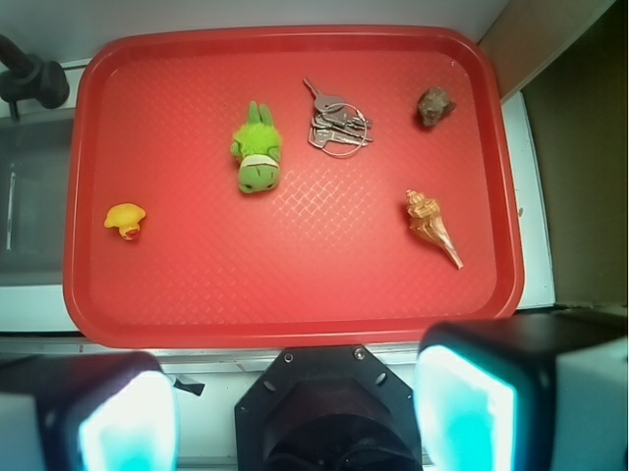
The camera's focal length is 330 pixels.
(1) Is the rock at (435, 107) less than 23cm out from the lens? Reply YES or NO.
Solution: NO
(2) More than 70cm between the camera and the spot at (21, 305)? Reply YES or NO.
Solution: NO
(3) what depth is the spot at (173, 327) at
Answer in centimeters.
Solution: 29.1
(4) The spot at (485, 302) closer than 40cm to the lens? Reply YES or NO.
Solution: YES
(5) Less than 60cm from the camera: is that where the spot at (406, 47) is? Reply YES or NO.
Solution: YES
